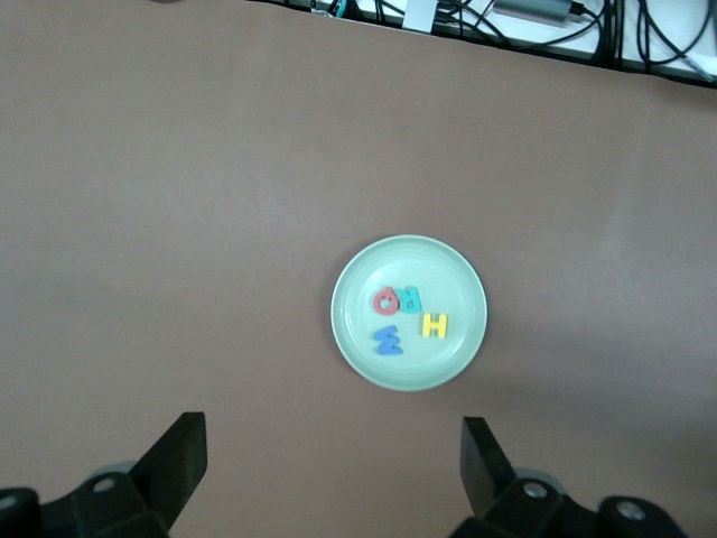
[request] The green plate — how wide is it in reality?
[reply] 7.9 in
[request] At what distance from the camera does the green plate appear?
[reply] 22.8 in
